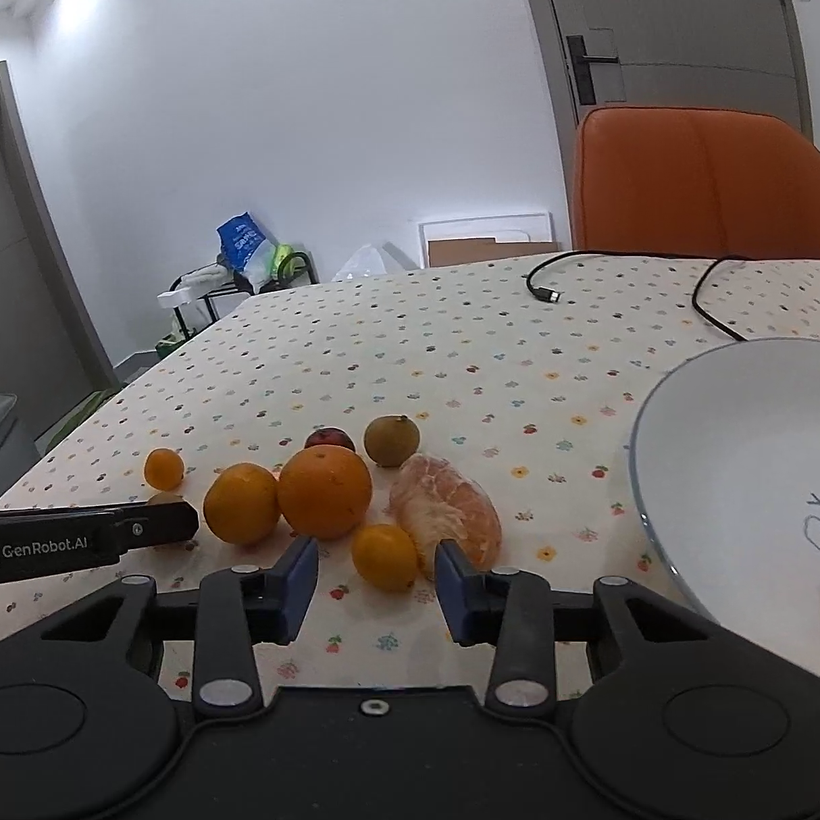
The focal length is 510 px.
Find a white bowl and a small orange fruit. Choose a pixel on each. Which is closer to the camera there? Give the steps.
White bowl: at (767, 448), depth ≈ 18.1 cm
Small orange fruit: at (325, 485), depth ≈ 20.8 cm
Compare the depths: 18.1 < 20.8
Closer to the camera: white bowl
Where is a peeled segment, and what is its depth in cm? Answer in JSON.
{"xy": [437, 504], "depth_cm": 20.0}
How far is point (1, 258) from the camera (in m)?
1.985
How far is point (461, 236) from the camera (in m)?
1.637
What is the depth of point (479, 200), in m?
1.565
